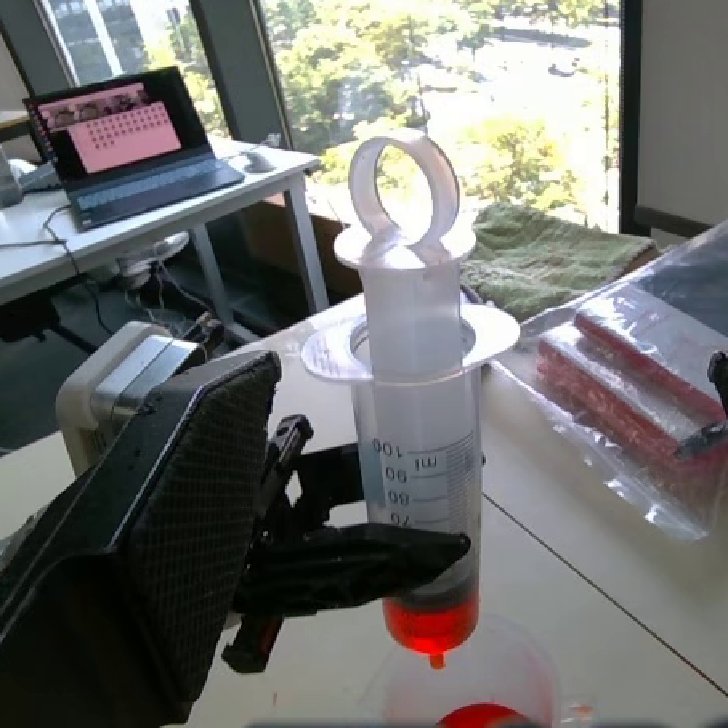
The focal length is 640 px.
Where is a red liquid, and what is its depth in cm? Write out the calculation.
Location: (433, 632)
Endpoints: (388, 628), (476, 622)
Apparent span = sqrt((476 - 388)^2 + (628 - 622)^2) = 88 px
Real span ≈ 3.4 cm
Distance from the camera = focal length * real span / apparent span = 640 * 3.4 / 88 = 24.7 cm
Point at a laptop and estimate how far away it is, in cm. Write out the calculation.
Location: (122, 138)
Endpoints: (55, 165), (199, 120)
Apparent span = sqrt((199 - 55)^2 + (165 - 120)^2) = 151 px
Real span ≈ 29.9 cm
Distance from the camera = focal length * real span / apparent span = 640 * 29.9 / 151 = 126.7 cm
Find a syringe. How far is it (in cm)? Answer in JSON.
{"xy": [411, 359], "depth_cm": 18.6}
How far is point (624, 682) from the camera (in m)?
0.328
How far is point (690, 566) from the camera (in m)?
0.376
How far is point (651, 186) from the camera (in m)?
0.934
